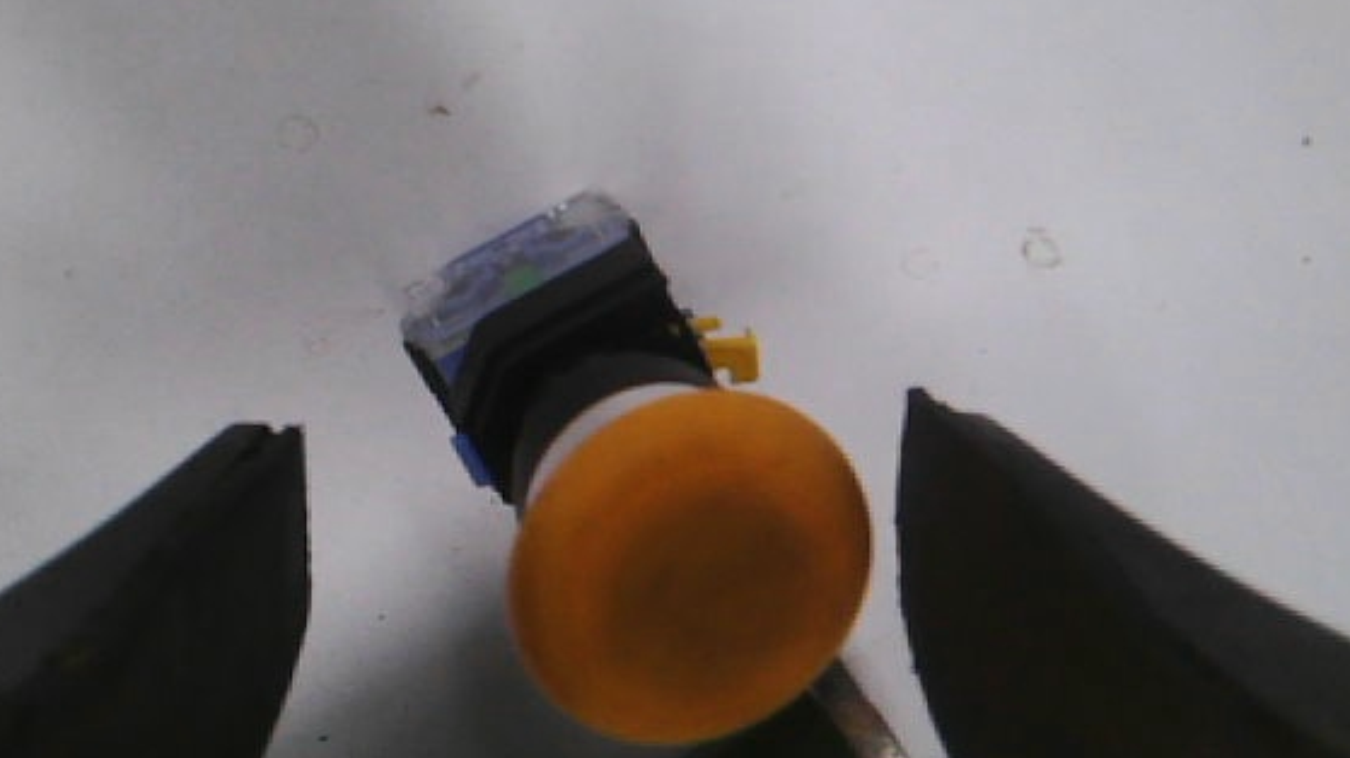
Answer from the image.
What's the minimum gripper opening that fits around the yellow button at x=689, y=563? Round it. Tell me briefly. That'd be about 4 cm.
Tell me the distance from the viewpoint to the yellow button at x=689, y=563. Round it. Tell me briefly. That's 12 cm.
